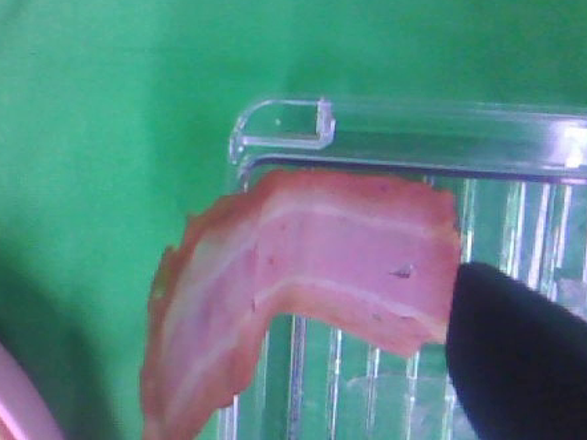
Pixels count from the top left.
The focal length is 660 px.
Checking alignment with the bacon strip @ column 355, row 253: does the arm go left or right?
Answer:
right
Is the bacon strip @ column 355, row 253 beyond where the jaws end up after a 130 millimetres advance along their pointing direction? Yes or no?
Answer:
no
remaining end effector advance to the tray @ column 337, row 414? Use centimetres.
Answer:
6.3 centimetres
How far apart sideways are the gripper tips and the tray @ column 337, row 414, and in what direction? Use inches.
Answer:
1.8 inches to the right
